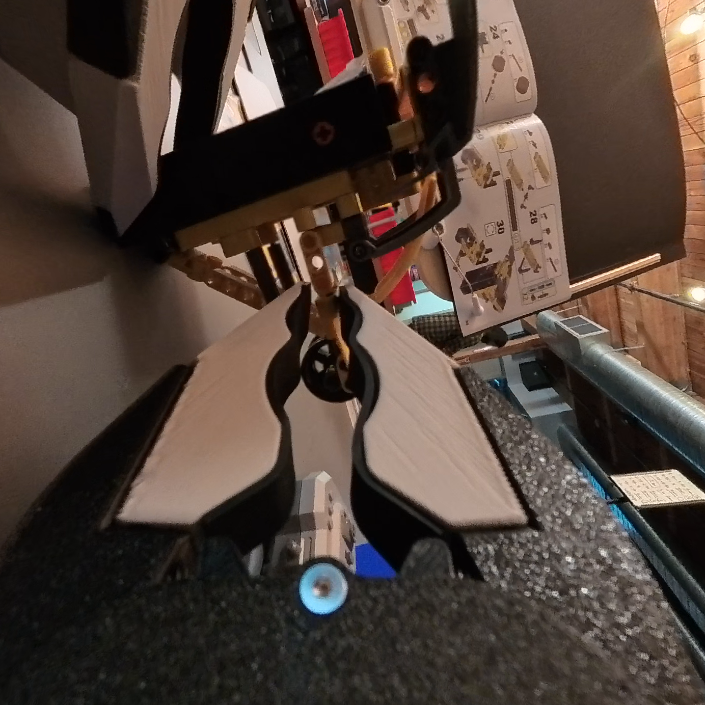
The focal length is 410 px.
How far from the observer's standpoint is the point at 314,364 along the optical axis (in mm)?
166

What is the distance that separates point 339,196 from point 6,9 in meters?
0.098

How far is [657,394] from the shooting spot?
3.678 metres

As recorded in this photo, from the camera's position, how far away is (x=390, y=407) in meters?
0.086

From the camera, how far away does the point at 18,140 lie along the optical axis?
11.3 cm

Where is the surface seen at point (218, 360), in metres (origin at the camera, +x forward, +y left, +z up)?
(0.095, 0.032, -0.001)

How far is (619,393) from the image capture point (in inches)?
168.46

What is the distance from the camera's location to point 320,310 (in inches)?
5.94

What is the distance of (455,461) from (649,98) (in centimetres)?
51.7

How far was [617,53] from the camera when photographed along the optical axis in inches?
15.64

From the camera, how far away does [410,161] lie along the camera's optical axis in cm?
13.9

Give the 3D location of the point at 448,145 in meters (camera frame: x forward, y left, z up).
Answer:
(0.117, -0.027, 0.061)

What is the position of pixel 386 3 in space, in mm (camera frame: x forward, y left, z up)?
(314, -26, 283)

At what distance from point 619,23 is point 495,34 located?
141 millimetres

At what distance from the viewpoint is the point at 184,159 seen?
0.134m
